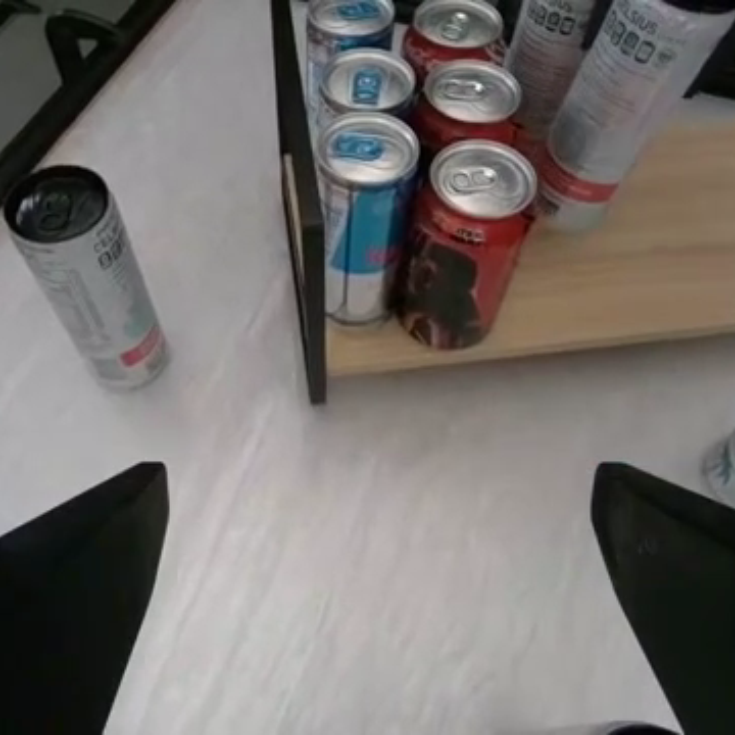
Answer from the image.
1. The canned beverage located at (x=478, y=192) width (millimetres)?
I'd say 56 mm.
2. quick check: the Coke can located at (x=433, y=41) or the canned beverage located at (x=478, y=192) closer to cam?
Going with the canned beverage.
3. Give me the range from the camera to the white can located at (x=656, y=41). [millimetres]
319 mm.
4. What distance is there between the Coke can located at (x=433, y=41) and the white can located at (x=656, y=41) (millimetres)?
Looks like 124 mm.
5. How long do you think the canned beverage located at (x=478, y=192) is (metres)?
Looks like 0.124 m.
